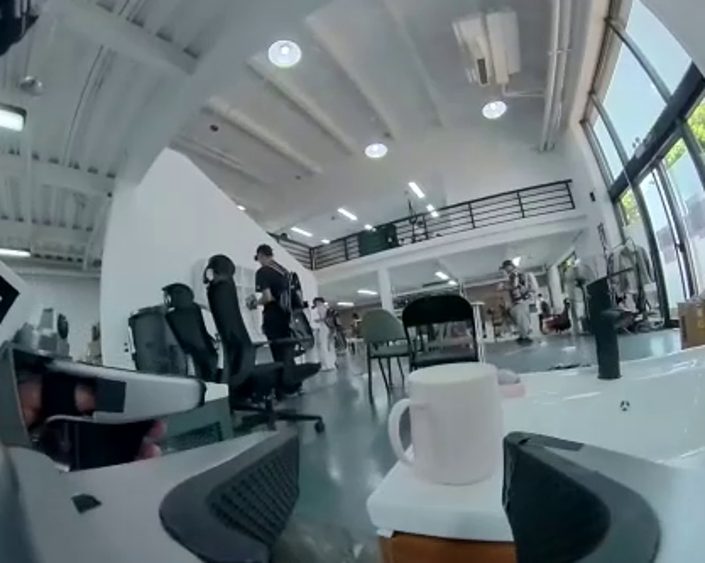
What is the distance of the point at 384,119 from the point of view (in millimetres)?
5517

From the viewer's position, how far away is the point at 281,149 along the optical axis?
6213mm

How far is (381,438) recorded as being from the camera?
49.90 inches

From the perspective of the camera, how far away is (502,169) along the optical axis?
532.7 centimetres

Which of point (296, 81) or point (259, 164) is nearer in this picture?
point (296, 81)

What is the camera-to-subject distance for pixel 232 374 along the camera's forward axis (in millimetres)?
1329

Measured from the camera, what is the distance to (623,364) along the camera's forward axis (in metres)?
0.297

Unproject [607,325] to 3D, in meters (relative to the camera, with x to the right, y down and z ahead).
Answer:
(0.414, 0.063, 0.287)

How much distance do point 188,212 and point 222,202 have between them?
638 mm

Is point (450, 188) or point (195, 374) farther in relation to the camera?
point (450, 188)

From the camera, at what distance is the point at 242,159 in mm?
6506

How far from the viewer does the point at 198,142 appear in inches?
221.91

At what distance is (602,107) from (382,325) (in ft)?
17.937

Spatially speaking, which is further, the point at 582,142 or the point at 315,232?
the point at 315,232

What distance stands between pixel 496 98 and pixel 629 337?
5.448 meters

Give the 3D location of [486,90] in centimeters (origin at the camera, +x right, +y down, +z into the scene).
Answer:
(265.9, -422.0, 438.0)

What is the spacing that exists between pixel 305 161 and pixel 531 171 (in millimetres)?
5829

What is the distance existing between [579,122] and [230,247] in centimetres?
710.2

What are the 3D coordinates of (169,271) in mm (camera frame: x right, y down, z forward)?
(-2402, -174, 3104)

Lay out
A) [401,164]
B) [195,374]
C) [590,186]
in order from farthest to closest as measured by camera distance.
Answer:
[401,164] → [590,186] → [195,374]

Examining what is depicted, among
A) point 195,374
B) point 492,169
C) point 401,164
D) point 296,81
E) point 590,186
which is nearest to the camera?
point 195,374

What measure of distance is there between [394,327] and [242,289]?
291.6 centimetres

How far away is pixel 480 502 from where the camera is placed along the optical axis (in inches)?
4.95
